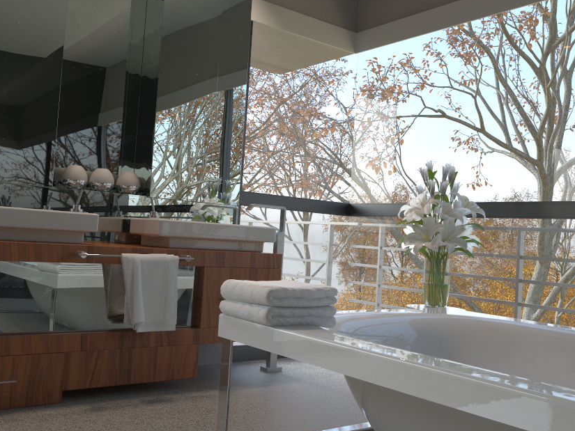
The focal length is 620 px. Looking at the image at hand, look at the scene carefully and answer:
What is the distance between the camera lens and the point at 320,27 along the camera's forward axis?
4.30 metres

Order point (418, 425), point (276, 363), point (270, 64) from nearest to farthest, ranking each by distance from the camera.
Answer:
point (418, 425) < point (276, 363) < point (270, 64)

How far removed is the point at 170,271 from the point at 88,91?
4.10 feet

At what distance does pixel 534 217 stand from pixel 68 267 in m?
2.43

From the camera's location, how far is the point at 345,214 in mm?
4489

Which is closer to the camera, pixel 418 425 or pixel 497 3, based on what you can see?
pixel 418 425

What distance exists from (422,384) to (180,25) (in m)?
2.74

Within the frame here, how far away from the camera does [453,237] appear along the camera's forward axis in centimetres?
321

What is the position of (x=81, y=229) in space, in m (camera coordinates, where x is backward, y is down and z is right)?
(-2.84, 0.06, -0.95)

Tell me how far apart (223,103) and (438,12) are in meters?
1.49

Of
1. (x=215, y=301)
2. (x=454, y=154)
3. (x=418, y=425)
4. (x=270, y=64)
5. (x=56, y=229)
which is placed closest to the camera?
(x=418, y=425)

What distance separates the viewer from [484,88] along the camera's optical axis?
593 cm

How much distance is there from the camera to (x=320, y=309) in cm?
213

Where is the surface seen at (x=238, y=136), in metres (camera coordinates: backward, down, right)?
(-3.87, -0.50, -0.31)

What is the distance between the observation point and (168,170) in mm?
3550

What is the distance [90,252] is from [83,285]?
0.16m

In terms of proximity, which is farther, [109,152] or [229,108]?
[229,108]

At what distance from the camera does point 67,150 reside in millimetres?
3416

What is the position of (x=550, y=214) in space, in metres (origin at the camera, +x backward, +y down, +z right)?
(-3.32, 0.00, 1.39)

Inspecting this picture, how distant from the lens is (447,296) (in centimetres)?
327

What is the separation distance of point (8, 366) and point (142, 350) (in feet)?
2.01

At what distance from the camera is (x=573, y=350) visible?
7.84 feet

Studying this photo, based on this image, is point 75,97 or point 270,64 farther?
point 270,64
